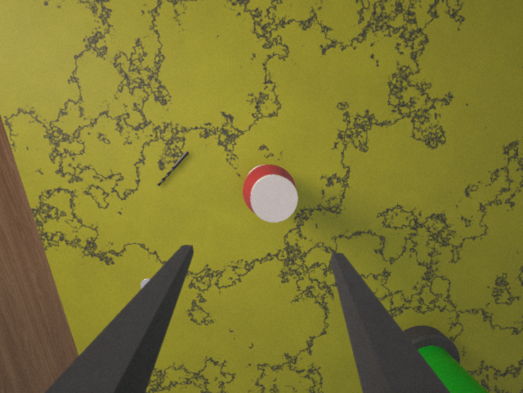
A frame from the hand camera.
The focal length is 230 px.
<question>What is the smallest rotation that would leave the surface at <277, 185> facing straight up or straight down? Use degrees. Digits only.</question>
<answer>0</answer>
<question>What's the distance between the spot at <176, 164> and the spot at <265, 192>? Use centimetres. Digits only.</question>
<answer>16.9</answer>
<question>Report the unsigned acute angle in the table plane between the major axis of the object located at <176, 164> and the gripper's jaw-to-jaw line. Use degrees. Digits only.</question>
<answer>50</answer>
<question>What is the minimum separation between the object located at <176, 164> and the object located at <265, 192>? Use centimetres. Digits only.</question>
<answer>7.5</answer>
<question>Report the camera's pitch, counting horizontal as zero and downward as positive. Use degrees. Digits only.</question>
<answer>82</answer>
